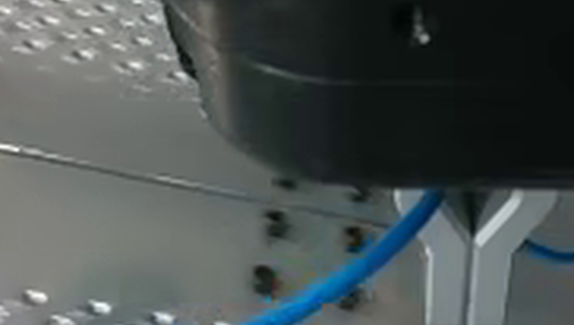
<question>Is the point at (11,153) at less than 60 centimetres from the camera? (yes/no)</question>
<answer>yes</answer>
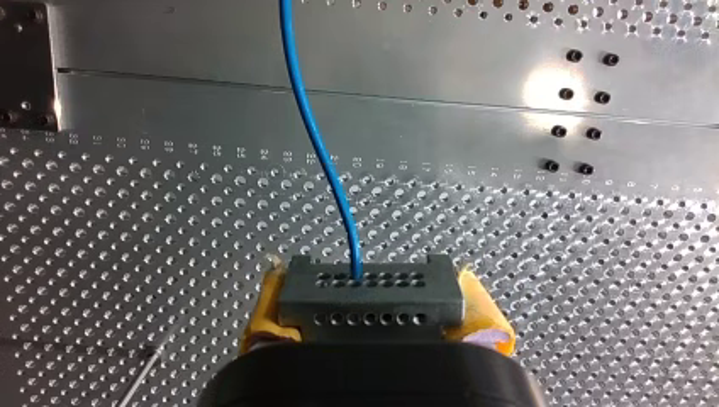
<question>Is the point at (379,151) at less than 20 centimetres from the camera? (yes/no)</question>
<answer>no</answer>
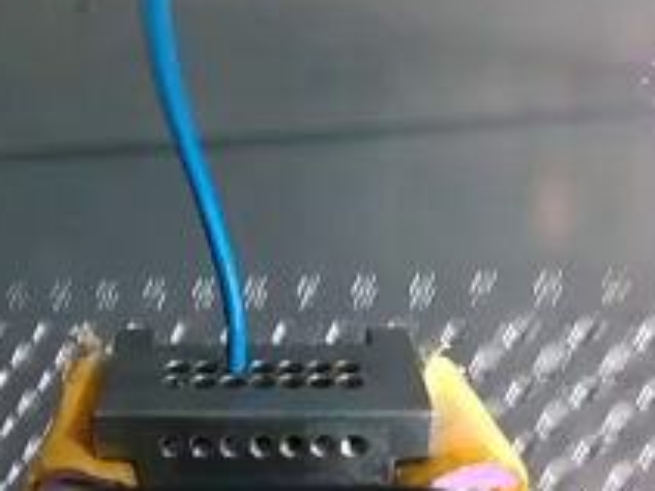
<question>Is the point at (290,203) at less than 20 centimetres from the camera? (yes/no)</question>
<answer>no</answer>
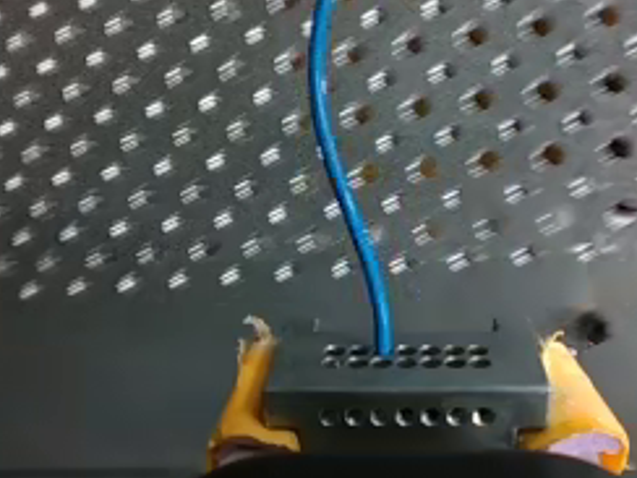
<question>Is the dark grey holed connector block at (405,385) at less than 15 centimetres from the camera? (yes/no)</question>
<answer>yes</answer>
